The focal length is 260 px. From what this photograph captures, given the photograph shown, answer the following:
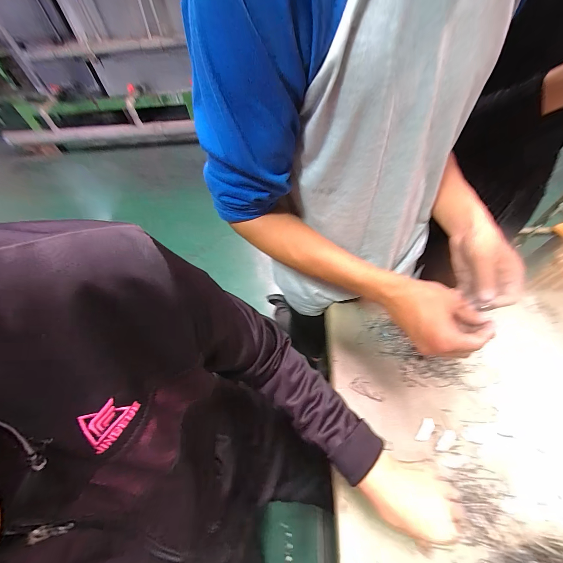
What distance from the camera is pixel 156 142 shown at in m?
2.320

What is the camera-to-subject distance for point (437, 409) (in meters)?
0.416

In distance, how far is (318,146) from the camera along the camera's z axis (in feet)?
0.900

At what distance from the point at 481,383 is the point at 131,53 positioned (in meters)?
2.693

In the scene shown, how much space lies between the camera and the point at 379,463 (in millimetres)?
308

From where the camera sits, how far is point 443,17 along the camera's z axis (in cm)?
21.3

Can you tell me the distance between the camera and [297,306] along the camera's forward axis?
0.566m

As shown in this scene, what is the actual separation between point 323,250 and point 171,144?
2532 millimetres

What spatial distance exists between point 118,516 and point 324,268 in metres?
0.304

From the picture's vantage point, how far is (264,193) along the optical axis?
295 mm

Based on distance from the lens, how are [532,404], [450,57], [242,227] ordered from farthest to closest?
[532,404], [242,227], [450,57]

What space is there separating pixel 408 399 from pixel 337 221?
317 mm

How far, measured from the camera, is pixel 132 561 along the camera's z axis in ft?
0.710

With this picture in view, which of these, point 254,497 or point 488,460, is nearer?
point 488,460

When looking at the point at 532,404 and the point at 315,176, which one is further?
the point at 532,404

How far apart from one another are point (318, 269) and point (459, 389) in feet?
1.076

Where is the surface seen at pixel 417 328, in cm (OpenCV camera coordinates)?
(15.9, 5.5, 30.3)

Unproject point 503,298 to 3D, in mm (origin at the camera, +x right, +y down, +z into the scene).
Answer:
(299, 23, 347)

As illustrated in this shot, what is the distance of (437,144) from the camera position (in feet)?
1.032

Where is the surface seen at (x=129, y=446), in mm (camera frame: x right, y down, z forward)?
(-107, 115, 181)

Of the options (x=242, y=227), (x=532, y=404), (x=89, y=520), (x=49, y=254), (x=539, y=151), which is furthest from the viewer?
(x=539, y=151)

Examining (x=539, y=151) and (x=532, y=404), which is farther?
(x=539, y=151)

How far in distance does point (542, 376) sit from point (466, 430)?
174mm
